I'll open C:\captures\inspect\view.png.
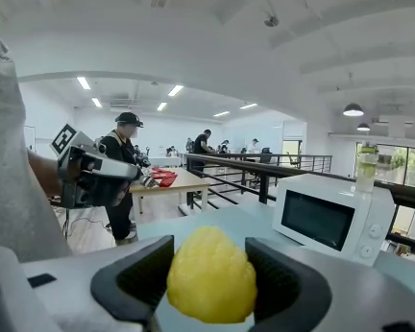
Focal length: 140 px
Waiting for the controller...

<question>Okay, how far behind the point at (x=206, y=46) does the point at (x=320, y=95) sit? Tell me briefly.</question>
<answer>Roughly 1.91 metres farther from the camera.</answer>
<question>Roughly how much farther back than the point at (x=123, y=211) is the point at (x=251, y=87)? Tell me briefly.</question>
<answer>About 1.29 metres further away.</answer>
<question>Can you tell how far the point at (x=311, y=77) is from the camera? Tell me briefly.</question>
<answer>3.31 metres or so.</answer>
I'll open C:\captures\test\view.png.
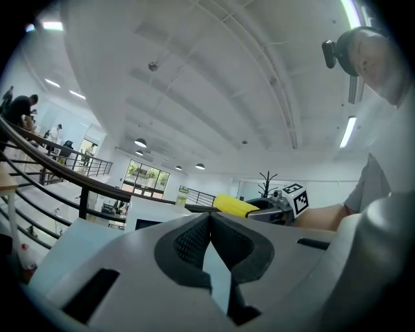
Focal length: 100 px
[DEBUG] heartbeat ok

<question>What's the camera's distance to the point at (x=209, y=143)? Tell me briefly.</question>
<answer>The depth is 4.92 metres.</answer>
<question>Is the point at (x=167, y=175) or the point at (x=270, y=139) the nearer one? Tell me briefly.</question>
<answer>The point at (x=270, y=139) is in front.</answer>
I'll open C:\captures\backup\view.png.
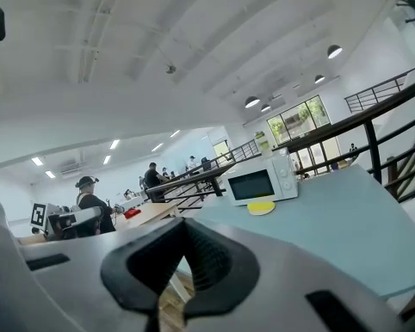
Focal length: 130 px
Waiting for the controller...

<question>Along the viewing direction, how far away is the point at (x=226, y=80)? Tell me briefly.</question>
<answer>Its depth is about 4.07 metres.</answer>
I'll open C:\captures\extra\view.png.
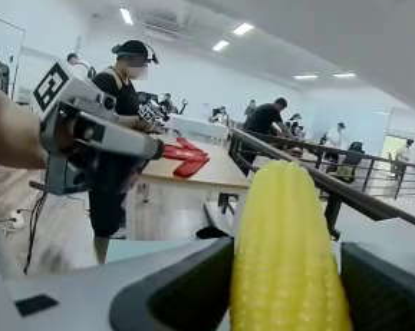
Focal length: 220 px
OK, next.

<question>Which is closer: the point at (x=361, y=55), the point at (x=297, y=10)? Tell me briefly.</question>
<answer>The point at (x=297, y=10) is nearer the lens.</answer>
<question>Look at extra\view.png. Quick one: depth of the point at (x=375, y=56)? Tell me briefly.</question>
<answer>Somewhere near 2.18 metres.</answer>
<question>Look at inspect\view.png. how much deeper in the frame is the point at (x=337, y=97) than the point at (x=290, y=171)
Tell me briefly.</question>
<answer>Something like 2.81 metres.</answer>
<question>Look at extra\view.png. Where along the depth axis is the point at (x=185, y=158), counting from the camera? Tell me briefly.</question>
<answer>The depth is 1.78 metres.</answer>
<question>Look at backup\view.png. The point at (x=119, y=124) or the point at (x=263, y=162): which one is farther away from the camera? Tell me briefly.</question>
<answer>Farther: the point at (x=119, y=124)</answer>
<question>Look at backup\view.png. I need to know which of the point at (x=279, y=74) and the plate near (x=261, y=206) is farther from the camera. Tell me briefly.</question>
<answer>The point at (x=279, y=74) sits farther back.</answer>
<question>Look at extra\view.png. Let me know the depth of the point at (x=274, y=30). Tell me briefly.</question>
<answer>The depth is 2.00 metres.</answer>
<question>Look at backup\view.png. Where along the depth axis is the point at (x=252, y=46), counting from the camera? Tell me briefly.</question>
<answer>Roughly 2.82 metres from the viewpoint.</answer>
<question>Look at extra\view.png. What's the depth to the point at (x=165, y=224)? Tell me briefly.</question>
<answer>Approximately 2.23 metres.</answer>
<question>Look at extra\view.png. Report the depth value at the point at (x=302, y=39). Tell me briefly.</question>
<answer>2.07 metres.</answer>
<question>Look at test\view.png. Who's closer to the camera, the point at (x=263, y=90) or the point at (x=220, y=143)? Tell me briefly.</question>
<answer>The point at (x=263, y=90), I think.</answer>
